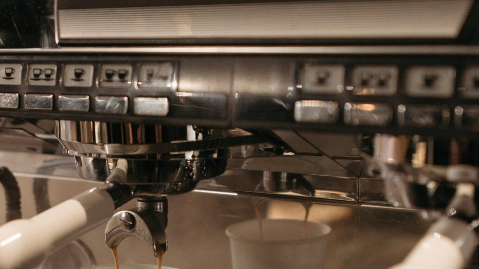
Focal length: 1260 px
Pick the farther one: the point at [258, 220] or the point at [326, 101].
The point at [258, 220].
The point at [326, 101] is how far from the white machine trim @ [273, 21]? Answer in cm. No need to be exact.
Approximately 6cm.
What's the distance from my viewpoint to the white machine trim @ [273, 21]? Answer in cm. No need to be exact.
Approximately 71cm.
what depth is the point at [304, 55] at
Answer in cm. No need to be exact.
Approximately 70cm.
distance the point at [88, 41] and the point at [304, 55]
Answer in cm. No need to be exact.
Approximately 14cm.
